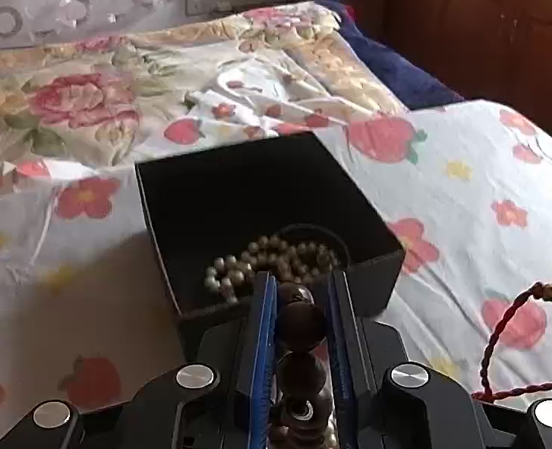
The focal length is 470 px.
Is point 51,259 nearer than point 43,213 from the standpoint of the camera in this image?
Yes

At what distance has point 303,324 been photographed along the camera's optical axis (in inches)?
4.68

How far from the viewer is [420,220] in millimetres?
349

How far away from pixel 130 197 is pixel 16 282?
11.4cm

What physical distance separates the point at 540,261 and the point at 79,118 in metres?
0.909

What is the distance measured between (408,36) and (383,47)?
67.6cm

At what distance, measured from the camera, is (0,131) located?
34.31 inches

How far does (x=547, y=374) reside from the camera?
0.814 feet

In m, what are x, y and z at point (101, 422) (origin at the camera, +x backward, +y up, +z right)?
(-0.079, -0.038, -0.033)

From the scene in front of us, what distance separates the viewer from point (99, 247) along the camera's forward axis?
0.318 m

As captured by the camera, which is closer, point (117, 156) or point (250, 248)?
point (250, 248)

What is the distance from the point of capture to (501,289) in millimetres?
300

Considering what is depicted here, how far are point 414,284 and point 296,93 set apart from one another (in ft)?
2.593

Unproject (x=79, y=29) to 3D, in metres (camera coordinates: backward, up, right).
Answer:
(-1.805, 0.835, -0.885)

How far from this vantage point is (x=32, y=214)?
1.103ft

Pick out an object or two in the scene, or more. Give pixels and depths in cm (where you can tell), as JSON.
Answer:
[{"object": "brown wooden bead bracelet", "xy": [302, 330]}, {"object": "black open box", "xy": [263, 216], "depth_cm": 34.4}, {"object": "red cord bracelet", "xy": [522, 336]}, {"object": "pearl string", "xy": [273, 262]}, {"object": "folded floral quilt", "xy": [121, 102], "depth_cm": 98.2}]

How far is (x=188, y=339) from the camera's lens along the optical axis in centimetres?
22.6

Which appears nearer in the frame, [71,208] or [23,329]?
[23,329]
